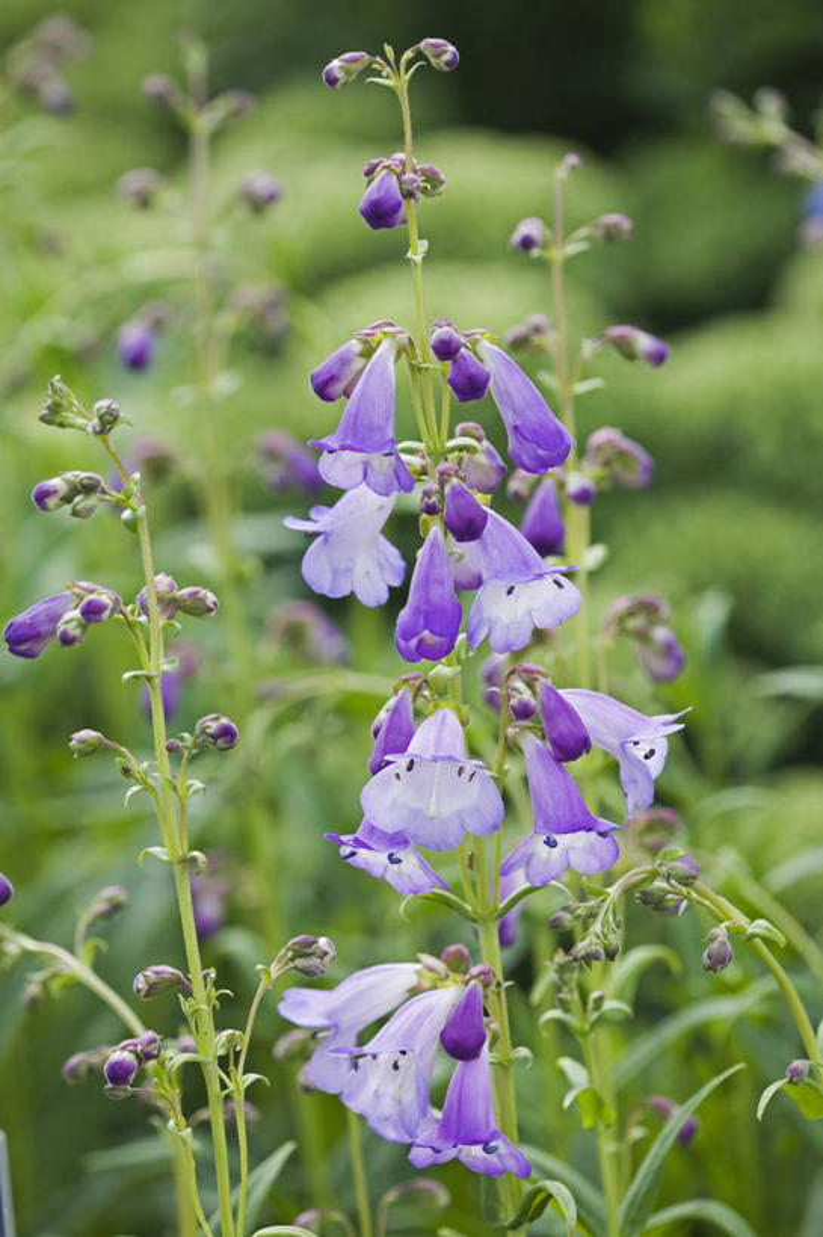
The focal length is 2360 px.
Prompt: Can you see whether the surface at (485,804) or the cluster of flower buds at (647,633) is farther from the camera?
Response: the cluster of flower buds at (647,633)

Prompt: Guess how far the dark purple bud at (562,724) is from the lens. In millimeters, please. A rough figure will do.
Response: around 450 mm

Prompt: Quick one: depth of the drooping flower at (399,1067)? In millimeters, please. A rough figure will do.
Response: around 455 mm

Prompt: Can you tell how much farther the camera is from the surface at (696,641) than from the surface at (428,826)? In millimeters, please. A rough figure will do.
Response: around 267 mm

Prompt: I want to know how far the slender flower tube at (367,434) is from the camera. In millimeters, please. A rough figure will do.
Response: around 444 mm

Prompt: The cluster of flower buds at (647,633) to the dark purple bud at (562,724), how far? In millimeters, please. A rough figure will do.
Response: around 140 mm

Prompt: does the surface at (541,432) exceed 200 mm in distance from the camera
Answer yes or no.
Response: yes

